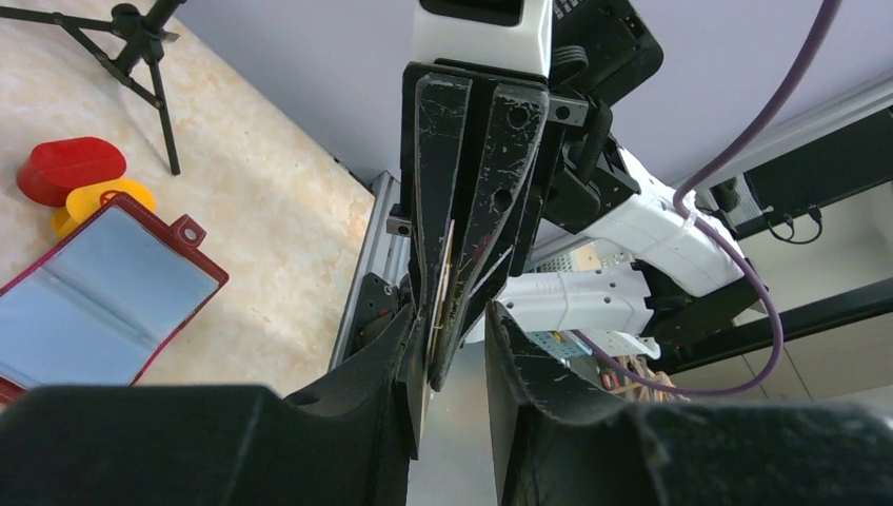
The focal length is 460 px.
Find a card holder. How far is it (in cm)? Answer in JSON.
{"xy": [106, 297], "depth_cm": 33.5}
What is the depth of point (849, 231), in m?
3.649
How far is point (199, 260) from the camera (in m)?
0.369
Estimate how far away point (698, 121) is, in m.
0.662
